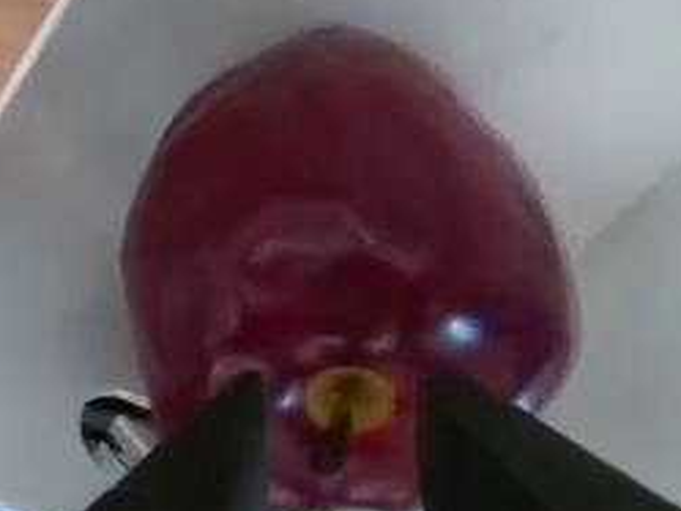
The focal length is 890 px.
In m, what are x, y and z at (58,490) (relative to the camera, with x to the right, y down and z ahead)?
(-0.047, 0.039, 0.143)

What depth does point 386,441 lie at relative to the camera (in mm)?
129

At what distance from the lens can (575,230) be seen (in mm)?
210

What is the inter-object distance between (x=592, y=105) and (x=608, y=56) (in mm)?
11

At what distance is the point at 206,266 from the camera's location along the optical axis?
12.7 cm

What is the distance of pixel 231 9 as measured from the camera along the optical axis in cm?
17.4

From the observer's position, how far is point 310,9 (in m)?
0.176

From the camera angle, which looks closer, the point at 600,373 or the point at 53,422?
the point at 53,422

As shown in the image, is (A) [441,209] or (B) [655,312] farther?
(B) [655,312]

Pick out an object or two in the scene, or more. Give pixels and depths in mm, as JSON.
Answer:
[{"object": "red fruit", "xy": [348, 266], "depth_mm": 122}]

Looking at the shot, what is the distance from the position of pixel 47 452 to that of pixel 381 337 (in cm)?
6.2

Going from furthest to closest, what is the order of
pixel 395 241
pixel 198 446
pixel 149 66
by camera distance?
pixel 149 66, pixel 395 241, pixel 198 446

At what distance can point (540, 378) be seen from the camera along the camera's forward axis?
0.135 metres

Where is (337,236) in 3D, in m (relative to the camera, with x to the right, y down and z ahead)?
(-0.001, -0.003, 0.123)

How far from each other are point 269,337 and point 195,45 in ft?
0.255

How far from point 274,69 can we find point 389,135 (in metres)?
0.025

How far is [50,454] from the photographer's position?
0.144m

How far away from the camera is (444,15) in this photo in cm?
18.0
